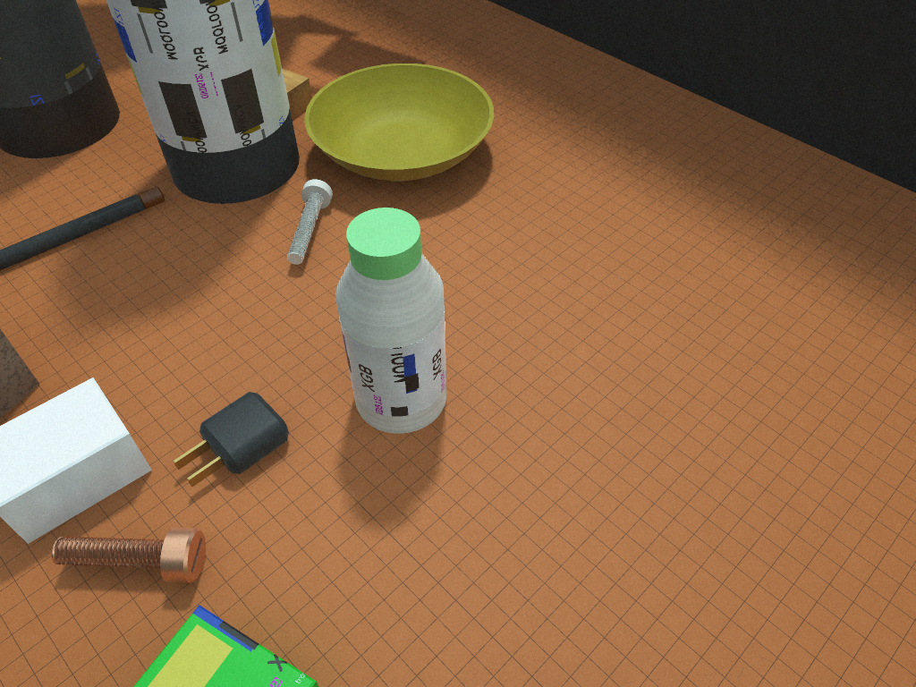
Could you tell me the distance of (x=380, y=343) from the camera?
1.041 ft

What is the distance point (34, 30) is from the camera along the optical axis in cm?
46.4

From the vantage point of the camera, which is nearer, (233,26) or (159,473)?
(159,473)

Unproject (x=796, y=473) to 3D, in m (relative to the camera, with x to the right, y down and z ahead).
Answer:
(0.162, 0.062, 0.354)

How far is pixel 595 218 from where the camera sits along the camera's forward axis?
0.48m

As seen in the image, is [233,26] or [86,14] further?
[86,14]

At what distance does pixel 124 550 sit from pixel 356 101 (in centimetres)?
35.2

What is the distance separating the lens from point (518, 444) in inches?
14.40

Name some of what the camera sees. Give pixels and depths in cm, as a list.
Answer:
- plug (237, 436): 34.8 cm
- bolt (166, 555): 30.6 cm

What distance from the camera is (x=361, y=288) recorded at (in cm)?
30.6

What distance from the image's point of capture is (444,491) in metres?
0.35

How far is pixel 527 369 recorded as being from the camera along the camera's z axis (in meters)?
0.40

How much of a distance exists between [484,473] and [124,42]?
0.32 metres

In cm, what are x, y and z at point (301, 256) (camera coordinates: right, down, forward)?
(-9.3, -5.2, 43.7)

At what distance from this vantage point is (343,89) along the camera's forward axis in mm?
529

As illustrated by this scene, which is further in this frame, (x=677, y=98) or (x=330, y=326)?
(x=677, y=98)

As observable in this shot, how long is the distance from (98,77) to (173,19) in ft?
0.54

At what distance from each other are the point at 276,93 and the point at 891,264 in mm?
391
